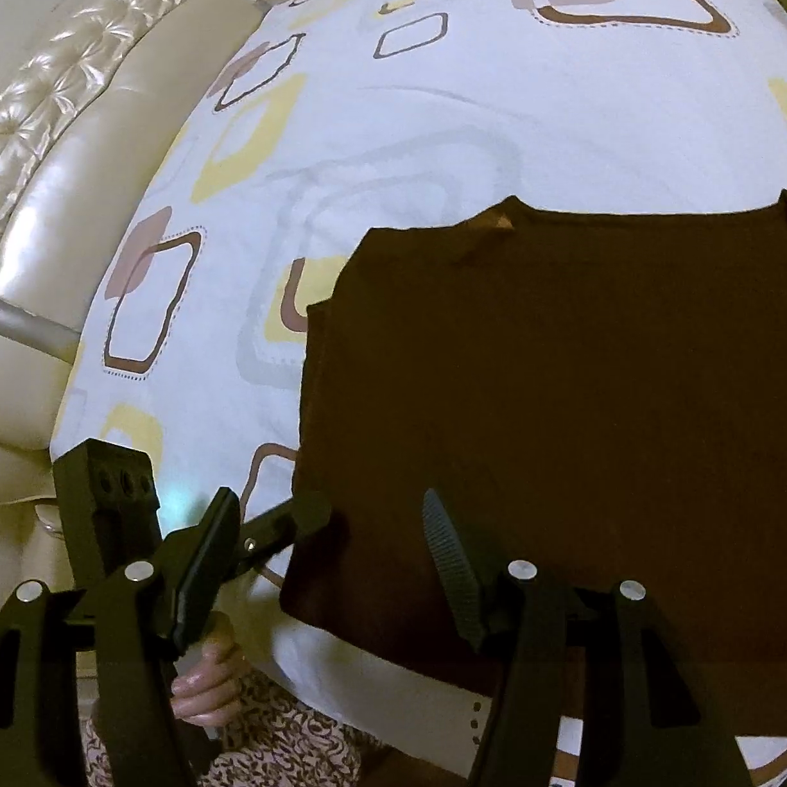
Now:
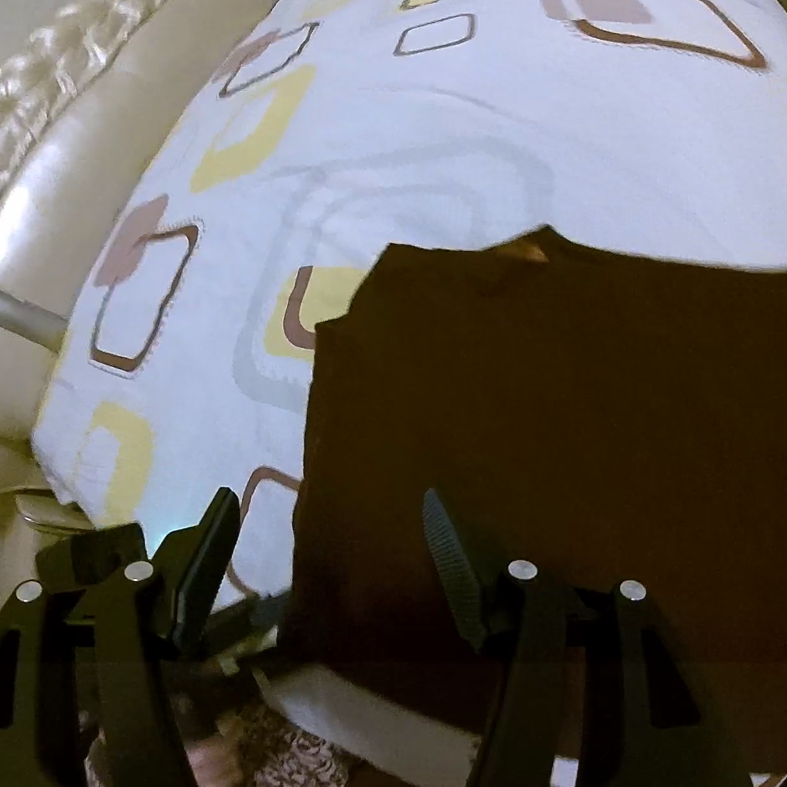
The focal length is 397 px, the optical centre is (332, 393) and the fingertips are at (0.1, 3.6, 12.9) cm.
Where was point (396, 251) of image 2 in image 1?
[376, 234]
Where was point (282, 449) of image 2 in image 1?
[282, 425]
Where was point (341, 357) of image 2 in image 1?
[330, 338]
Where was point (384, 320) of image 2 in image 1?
[368, 304]
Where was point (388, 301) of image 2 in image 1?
[370, 283]
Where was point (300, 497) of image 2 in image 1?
[295, 480]
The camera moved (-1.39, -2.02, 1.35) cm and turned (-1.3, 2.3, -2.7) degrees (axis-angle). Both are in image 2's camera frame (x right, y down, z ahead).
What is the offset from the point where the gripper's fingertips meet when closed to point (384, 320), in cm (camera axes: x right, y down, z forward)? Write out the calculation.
Match in image 1: (368, 304)
Lens distortion: small
Without the rotation = (368, 304) rotated by (1.3, -2.3, 2.7) degrees = (357, 296)
Parallax in x = 357 - 384 = -27 px
Pixels from centre = 357 - 332 = 25 px
Depth = (focal length * move right - pixels from centre * move ahead) / parallax = (397 * (-1.39) - 25 * 1.35) / (-27) = (-551.83 - 33.75) / (-27) = -585.58 / (-27) = 21.7 cm
Right of the camera = (x - centre x) * depth / focal length = (384 - 332) * 21.7 / 397 = 2.8 cm
Down from the camera = (y - centre y) * depth / focal length = (320 - 393) * 21.7 / 397 = -4.0 cm
Offset = (right, down, depth) - fingertips = (2.8, -4.0, 21.7) - (0.1, 3.6, 12.9) = (2.7, -7.6, 8.8) cm
Would the fingertips close on that exact spot? no
